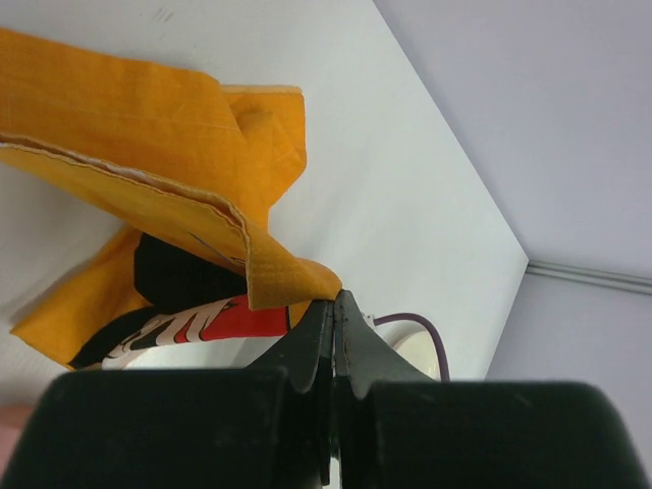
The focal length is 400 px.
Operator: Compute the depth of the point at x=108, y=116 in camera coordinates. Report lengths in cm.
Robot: The point at x=108, y=116 sits about 32.3 cm away.
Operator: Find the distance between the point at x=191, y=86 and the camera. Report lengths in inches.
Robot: It's roughly 14.0 in from the lens.
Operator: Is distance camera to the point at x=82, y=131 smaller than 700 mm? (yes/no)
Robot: yes
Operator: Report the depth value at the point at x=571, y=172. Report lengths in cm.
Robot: About 67.0 cm.
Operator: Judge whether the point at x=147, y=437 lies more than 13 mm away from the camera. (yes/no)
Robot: yes
